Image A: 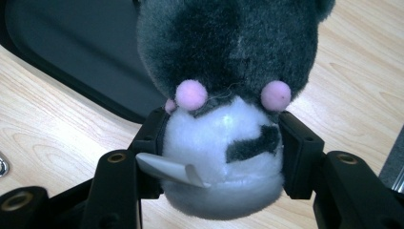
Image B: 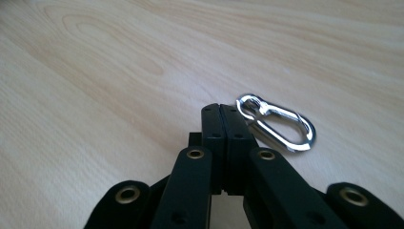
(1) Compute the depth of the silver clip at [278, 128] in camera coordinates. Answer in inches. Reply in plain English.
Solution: From where the picture was taken, the silver clip at [278, 128] is about 4.8 in away.
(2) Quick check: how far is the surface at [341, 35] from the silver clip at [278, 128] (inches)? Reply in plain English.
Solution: From the surface at [341, 35] to the silver clip at [278, 128] it is 3.6 in.
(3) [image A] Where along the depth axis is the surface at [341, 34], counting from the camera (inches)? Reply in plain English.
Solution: The surface at [341, 34] has a depth from the camera of 11.0 in.
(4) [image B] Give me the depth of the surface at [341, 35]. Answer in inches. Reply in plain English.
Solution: Measured from the camera, the surface at [341, 35] is 6.0 in away.
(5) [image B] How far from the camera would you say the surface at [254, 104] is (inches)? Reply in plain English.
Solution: Along the camera's viewing axis, the surface at [254, 104] is 5.1 in out.
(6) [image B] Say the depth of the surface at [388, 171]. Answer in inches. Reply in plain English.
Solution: The distance between the lens and the surface at [388, 171] is 4.2 in.
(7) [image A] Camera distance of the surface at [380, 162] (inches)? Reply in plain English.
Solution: The surface at [380, 162] is at a depth of 10.5 in.
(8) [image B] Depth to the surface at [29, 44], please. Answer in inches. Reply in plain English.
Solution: The surface at [29, 44] lies at roughly 7.0 in from the camera.
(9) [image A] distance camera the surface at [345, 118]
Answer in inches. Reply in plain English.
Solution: From where the picture was taken, the surface at [345, 118] is about 10.6 in away.
